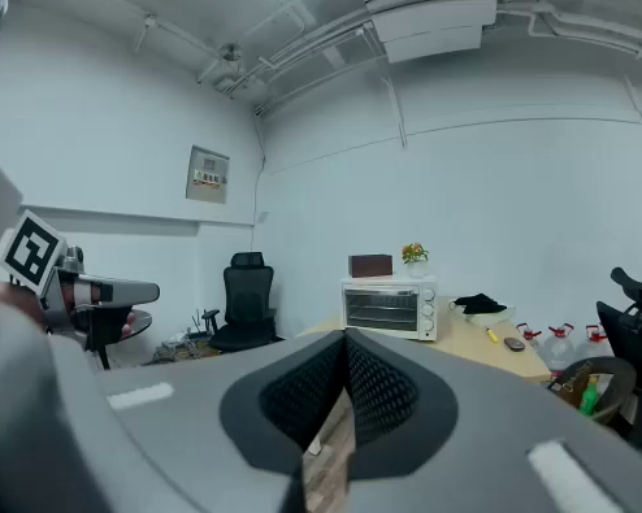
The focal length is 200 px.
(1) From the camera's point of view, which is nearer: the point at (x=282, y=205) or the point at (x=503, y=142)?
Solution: point at (x=503, y=142)
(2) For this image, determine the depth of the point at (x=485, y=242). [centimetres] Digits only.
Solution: 115.9
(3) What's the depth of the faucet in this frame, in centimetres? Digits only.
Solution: Not in the image
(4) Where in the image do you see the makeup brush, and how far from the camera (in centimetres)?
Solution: Not in frame
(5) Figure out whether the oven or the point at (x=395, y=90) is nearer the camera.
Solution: oven
